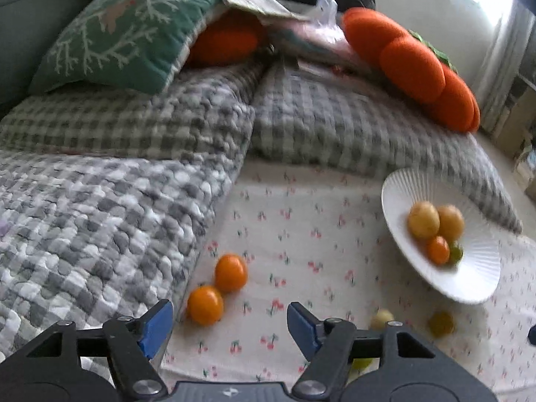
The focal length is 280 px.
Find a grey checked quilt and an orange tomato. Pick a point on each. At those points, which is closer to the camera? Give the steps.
Grey checked quilt: at (307, 121), depth: about 35.2 cm
Orange tomato: at (231, 274), depth: about 25.9 cm
Compare the depths: 25.9 < 35.2
Closer: orange tomato
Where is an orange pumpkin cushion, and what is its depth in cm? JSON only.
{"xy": [233, 37], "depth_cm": 41.2}
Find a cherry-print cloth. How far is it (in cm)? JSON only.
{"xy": [309, 230], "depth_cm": 31.9}
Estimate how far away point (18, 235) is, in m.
0.217
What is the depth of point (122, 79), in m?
0.330
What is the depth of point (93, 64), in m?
0.325
